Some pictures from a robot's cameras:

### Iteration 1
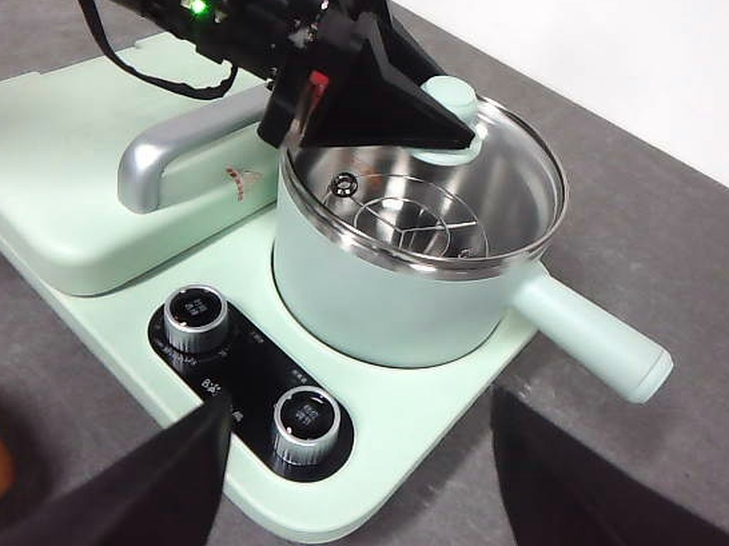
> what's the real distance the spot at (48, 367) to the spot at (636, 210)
Going straight from the spot at (48, 367) to the spot at (636, 210) covers 506 millimeters.

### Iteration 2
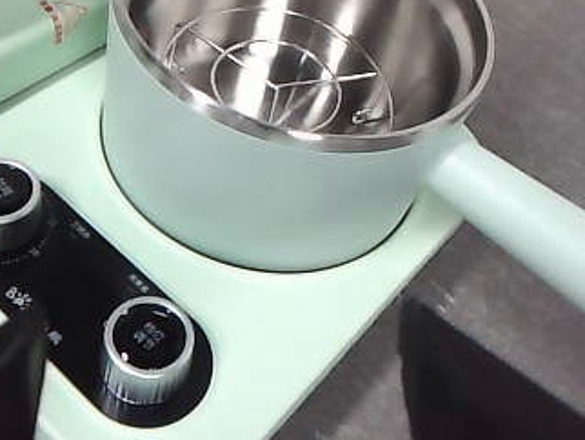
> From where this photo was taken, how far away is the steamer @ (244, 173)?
The steamer @ (244, 173) appears at a camera distance of 298 millimeters.
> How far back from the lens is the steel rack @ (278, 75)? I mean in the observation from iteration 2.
The camera is separated from the steel rack @ (278, 75) by 383 millimeters.
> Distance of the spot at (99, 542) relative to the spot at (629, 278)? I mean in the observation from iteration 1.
A straight line from the spot at (629, 278) to the spot at (99, 542) would be 506 millimeters long.

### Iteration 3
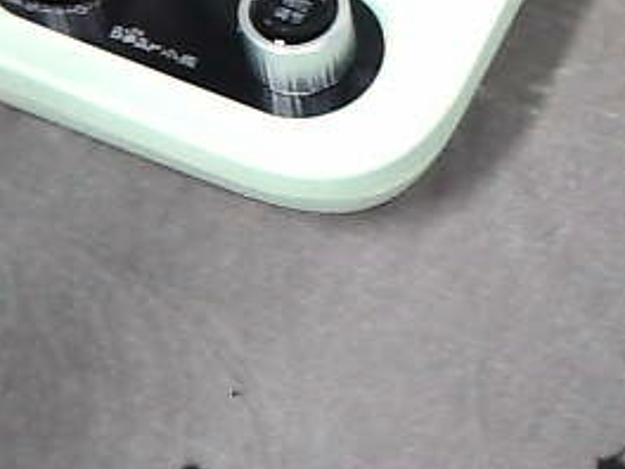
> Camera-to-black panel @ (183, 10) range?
The camera sees the black panel @ (183, 10) at a depth of 339 millimeters.
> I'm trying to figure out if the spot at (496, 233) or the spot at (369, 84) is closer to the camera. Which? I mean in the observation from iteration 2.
Between the spot at (369, 84) and the spot at (496, 233), the nearer to the camera turns out to be the spot at (496, 233).
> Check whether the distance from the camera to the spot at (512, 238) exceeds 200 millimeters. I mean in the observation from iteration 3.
Yes
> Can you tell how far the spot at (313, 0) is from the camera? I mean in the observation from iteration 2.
The camera's distance to the spot at (313, 0) comes out to 378 millimeters.
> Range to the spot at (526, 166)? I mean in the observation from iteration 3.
The camera sees the spot at (526, 166) at a depth of 366 millimeters.
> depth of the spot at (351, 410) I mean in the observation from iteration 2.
The spot at (351, 410) sits 383 millimeters from the camera.
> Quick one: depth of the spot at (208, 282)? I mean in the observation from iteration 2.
The depth at the spot at (208, 282) is 338 millimeters.
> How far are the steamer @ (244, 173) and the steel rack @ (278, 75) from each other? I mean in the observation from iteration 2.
The vector from the steamer @ (244, 173) to the steel rack @ (278, 75) has a length of 100 millimeters.
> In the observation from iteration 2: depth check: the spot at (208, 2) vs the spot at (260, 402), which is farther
Of the two, the spot at (208, 2) and the spot at (260, 402), the farther is the spot at (208, 2).
